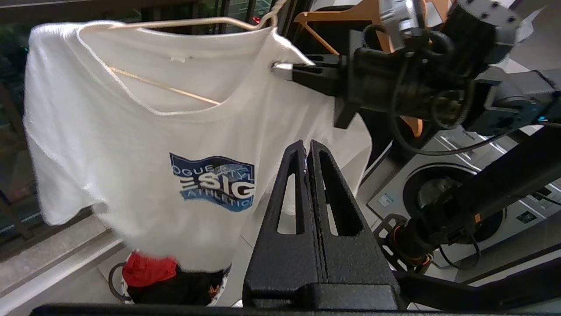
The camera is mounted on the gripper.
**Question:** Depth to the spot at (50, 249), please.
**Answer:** about 40.5in

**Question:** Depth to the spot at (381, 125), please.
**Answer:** about 39.3in

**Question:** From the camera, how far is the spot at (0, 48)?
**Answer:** about 23.6in

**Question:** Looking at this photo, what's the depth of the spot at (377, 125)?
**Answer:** about 39.8in

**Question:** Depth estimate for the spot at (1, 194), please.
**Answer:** about 32.0in

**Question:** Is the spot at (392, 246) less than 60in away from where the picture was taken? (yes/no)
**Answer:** yes

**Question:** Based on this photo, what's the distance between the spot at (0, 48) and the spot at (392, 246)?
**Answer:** about 38.6in

